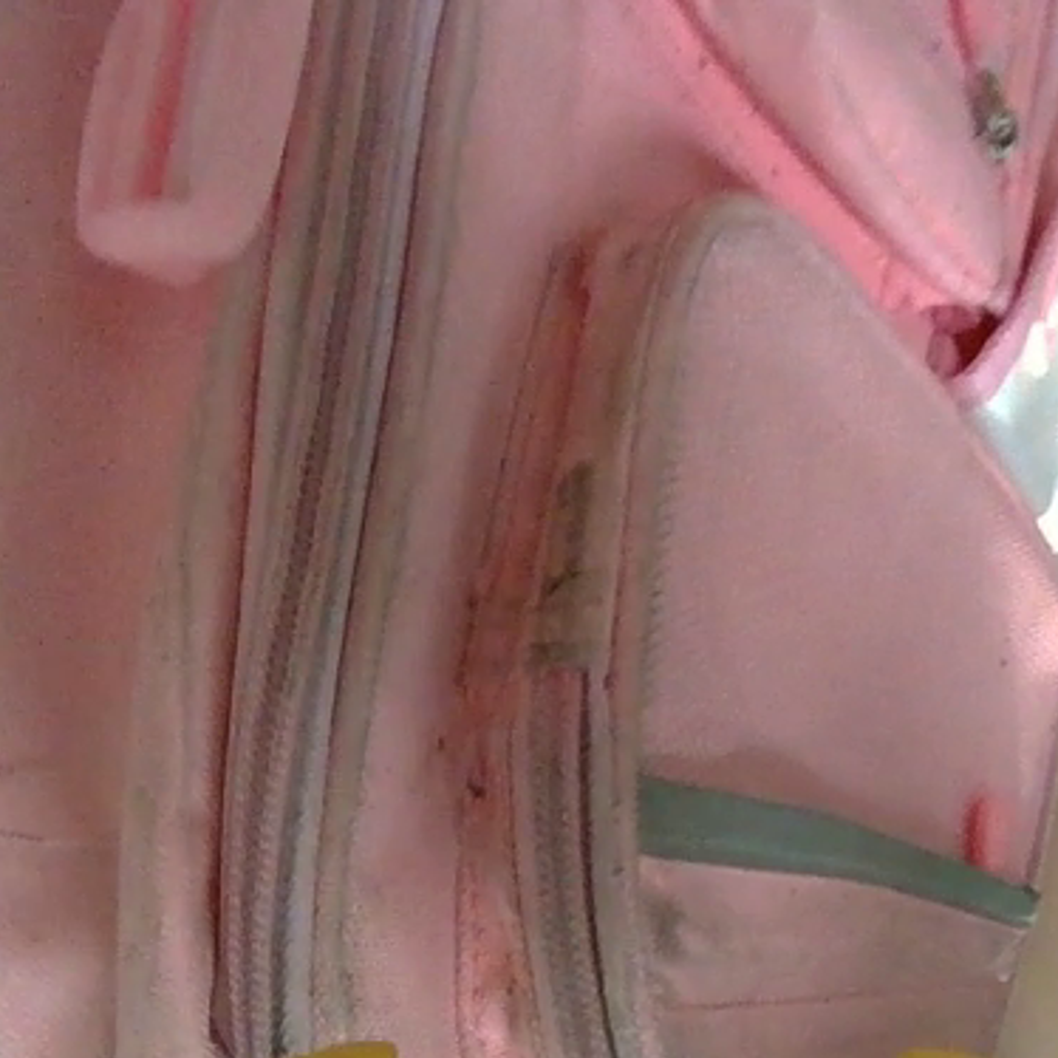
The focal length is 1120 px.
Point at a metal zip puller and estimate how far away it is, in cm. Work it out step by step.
Pixel: (1000, 128)
Opposite edges: (988, 68), (1001, 160)
Size in pixels = sqrt((1001 - 988)**2 + (160 - 68)**2) = 93 px
Actual size ~ 1.6 cm
Distance from the camera = focal length * actual size / size in pixels = 1120 * 1.6 / 93 = 19.3 cm
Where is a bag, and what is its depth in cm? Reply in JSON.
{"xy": [471, 479], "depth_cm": 13.0}
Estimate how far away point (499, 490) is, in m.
0.135
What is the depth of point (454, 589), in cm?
13.1
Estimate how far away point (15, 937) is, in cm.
16.1
